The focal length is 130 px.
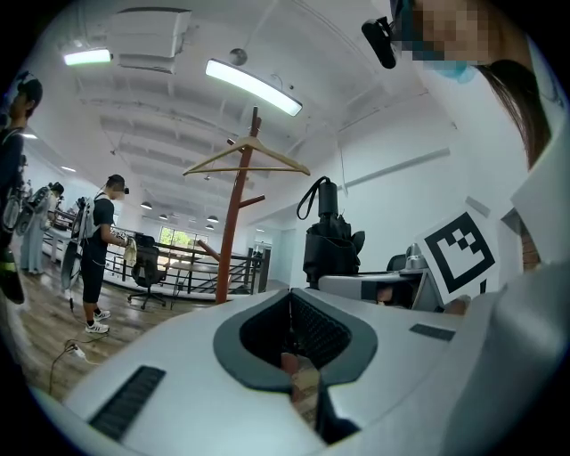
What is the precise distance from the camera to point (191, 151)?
2.79 m

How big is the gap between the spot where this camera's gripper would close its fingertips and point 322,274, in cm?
7.3

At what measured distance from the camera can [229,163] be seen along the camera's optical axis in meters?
3.40

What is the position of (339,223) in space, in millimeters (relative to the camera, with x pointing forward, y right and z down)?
(192, 79, -4)

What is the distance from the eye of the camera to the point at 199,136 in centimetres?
250.6

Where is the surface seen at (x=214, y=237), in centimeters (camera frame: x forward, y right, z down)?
(468.8, -270.3, 43.9)

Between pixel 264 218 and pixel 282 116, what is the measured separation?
253.9 centimetres

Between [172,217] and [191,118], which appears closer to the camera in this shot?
[191,118]

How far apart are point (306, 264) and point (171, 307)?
2748 millimetres

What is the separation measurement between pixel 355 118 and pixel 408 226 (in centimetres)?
177.1

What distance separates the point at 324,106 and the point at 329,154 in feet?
2.63

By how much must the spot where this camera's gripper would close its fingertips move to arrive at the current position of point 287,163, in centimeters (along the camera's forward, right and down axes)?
(30.5, -0.5, -25.7)

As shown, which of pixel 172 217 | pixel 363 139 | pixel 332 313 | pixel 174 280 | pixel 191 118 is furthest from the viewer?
pixel 172 217

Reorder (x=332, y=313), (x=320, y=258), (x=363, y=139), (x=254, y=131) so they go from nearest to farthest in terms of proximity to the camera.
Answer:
1. (x=332, y=313)
2. (x=320, y=258)
3. (x=254, y=131)
4. (x=363, y=139)

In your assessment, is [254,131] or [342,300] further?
[254,131]

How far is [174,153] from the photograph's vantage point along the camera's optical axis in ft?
9.28

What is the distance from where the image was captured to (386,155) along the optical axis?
3.992 feet

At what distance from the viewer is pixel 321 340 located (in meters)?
0.07

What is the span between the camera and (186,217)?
14.028ft

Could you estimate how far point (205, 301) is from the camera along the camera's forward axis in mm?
2446

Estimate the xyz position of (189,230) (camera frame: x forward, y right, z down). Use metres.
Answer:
(4.286, -3.532, 0.166)

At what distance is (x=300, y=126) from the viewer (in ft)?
7.11

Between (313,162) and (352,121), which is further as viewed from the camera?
(313,162)

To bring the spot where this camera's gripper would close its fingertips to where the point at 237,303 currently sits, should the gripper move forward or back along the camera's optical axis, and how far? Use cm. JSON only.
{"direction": "back", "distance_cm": 3.0}

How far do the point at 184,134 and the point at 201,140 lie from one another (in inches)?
17.44

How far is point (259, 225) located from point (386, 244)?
3638mm

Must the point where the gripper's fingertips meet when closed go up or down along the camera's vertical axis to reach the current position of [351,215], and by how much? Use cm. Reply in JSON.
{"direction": "up", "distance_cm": 18.3}
